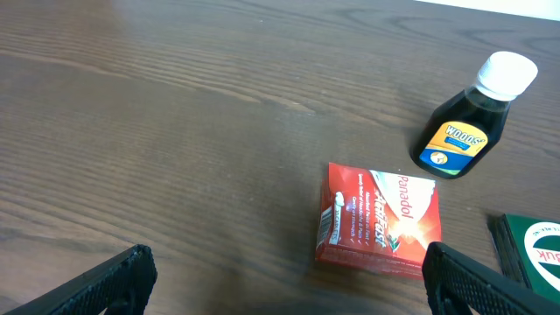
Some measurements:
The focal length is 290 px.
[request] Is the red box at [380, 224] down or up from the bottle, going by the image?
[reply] Down.
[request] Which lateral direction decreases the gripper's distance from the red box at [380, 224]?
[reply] Right.
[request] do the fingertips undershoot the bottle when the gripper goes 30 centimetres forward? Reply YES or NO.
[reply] NO.
